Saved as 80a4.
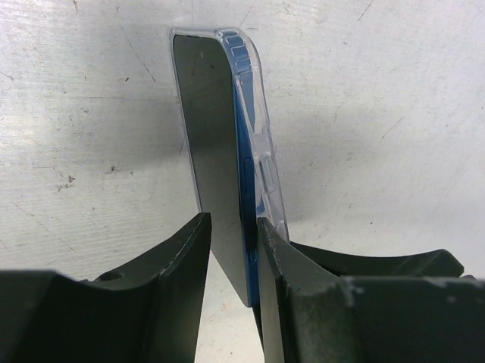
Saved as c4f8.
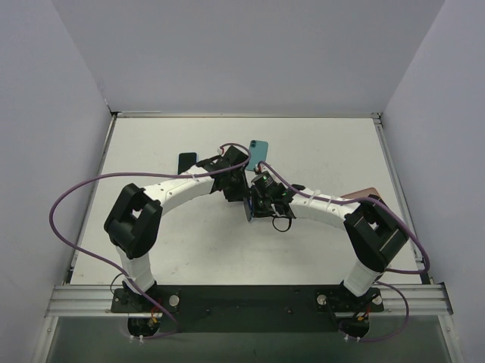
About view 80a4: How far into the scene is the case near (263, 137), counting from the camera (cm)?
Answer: 12.1 cm
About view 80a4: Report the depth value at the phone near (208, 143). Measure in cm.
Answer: 14.9 cm
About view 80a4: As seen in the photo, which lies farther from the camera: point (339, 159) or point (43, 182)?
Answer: point (339, 159)
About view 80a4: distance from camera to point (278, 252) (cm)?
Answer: 9.3 cm
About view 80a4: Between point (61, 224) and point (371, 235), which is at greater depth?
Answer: point (371, 235)
